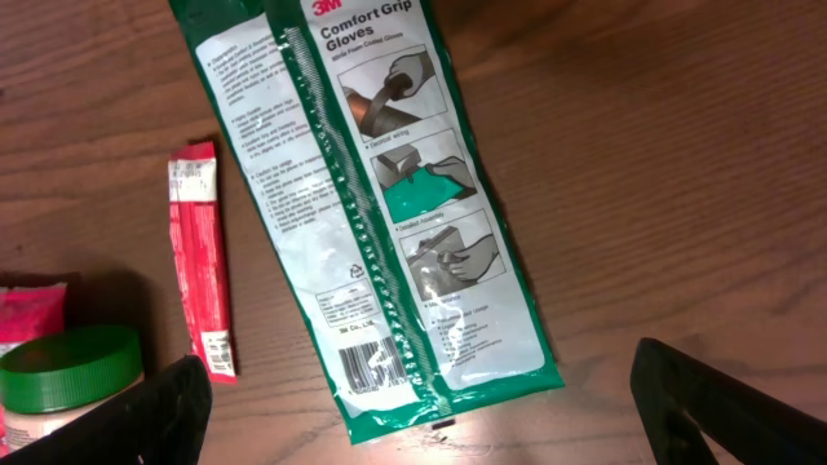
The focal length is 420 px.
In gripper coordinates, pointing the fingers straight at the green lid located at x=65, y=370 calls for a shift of 0.185 m left and 0.090 m down.
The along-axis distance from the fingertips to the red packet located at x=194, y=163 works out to 0.167 m.
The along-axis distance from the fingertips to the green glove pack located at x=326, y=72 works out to 0.167 m.
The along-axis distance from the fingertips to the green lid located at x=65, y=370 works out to 0.098 m.
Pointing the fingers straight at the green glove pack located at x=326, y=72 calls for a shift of 0.046 m left and 0.055 m up.
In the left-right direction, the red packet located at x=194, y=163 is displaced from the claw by 0.128 m left.
